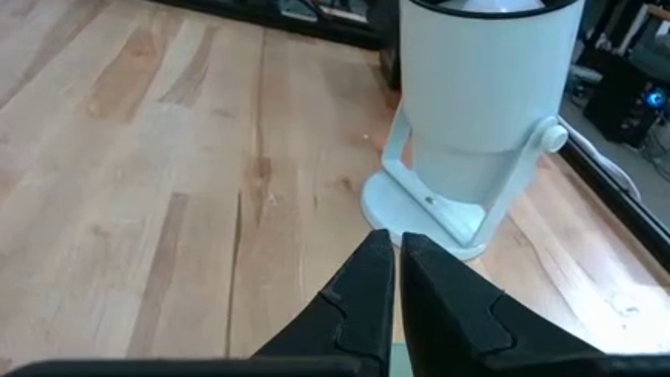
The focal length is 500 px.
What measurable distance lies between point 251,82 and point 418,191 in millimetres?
235

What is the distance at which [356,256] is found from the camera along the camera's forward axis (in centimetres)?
9.2

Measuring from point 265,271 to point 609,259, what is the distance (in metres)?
0.29

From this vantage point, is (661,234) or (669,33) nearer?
(661,234)

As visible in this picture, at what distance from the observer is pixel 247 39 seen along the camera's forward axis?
62.9 centimetres

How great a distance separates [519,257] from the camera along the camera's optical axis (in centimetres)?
38.1

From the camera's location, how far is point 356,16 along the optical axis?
0.77m

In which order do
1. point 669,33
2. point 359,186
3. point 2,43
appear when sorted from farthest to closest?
point 669,33
point 2,43
point 359,186

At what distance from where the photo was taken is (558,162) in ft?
1.82

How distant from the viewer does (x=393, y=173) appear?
0.40 m

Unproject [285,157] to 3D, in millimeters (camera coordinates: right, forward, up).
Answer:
(-40, 418, 26)

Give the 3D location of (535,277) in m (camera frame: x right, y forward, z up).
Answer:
(0.148, 0.366, -0.066)

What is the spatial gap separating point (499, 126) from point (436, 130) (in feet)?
0.13

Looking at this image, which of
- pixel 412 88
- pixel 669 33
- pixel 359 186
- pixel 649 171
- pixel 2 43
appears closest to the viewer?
pixel 412 88

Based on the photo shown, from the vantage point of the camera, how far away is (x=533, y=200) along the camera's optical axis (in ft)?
1.52

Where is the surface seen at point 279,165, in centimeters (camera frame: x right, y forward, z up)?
(-4.4, 40.7, 1.9)

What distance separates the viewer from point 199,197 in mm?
347

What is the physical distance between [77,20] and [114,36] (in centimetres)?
4.7

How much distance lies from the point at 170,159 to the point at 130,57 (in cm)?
18.4

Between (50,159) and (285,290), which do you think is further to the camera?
(50,159)

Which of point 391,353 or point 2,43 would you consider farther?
point 2,43

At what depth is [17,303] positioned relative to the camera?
9.63 inches

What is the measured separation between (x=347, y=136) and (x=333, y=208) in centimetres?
12.3
